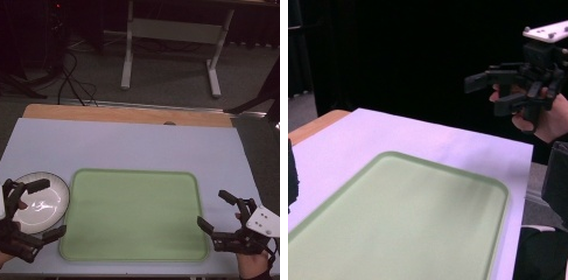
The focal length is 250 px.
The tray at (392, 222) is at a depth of 15.4 inches.
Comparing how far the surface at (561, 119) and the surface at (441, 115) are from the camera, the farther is the surface at (441, 115).
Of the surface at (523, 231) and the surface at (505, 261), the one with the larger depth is the surface at (523, 231).
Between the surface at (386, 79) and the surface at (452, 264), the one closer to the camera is the surface at (452, 264).
